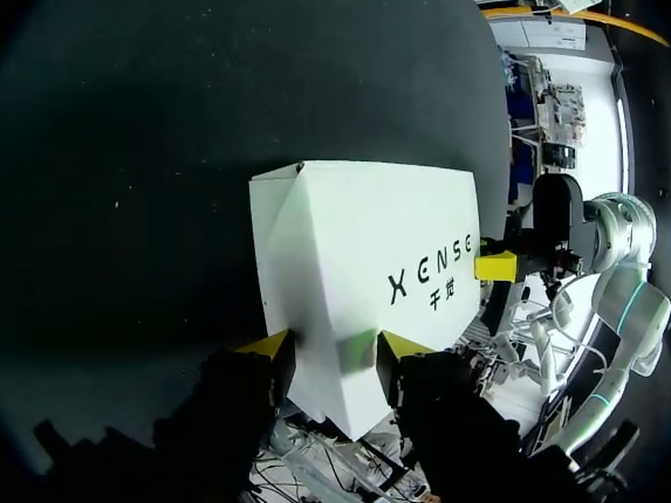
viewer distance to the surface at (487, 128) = 13.2 inches.
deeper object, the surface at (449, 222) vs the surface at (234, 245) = The surface at (449, 222).
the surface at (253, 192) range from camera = 4.2 inches.
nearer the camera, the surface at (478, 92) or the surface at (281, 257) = The surface at (281, 257).
